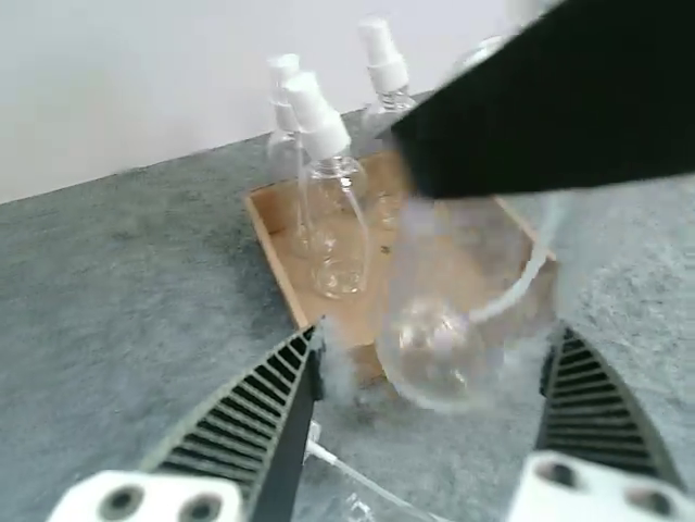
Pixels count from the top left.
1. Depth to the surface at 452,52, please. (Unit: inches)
Looks like 19.2 inches.
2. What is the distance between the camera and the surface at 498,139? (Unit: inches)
I'd estimate 2.4 inches.
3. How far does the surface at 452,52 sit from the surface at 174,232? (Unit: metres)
Just about 0.318 metres.
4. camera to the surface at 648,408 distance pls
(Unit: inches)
Somewhere near 10.2 inches.
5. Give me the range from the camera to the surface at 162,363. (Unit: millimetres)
Looks like 301 millimetres.
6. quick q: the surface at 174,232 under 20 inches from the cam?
yep
